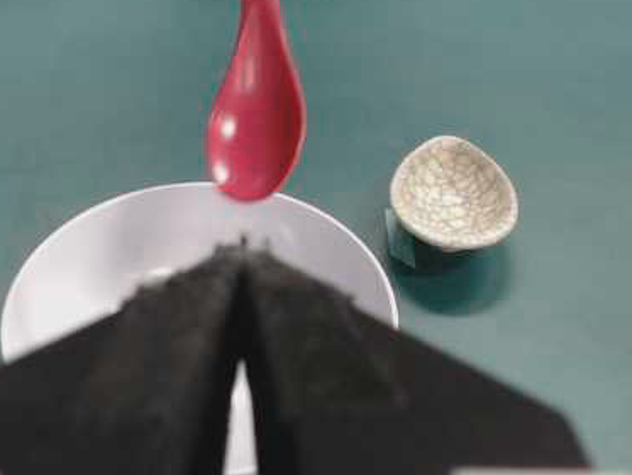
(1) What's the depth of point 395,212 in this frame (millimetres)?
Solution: Roughly 531 mm.
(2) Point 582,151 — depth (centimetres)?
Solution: Roughly 62.3 cm.
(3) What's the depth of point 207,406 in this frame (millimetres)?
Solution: Roughly 89 mm.
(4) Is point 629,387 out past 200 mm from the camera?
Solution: Yes.
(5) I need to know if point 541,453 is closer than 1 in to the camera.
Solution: No.
